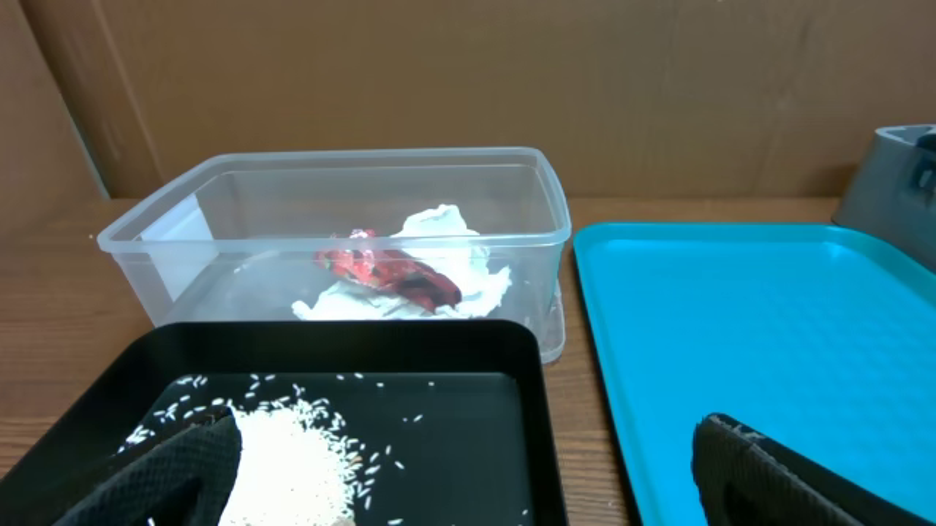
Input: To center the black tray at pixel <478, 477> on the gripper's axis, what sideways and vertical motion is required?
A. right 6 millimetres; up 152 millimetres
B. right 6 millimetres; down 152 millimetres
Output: B.
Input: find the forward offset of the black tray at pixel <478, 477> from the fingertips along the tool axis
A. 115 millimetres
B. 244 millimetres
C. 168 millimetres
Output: A.
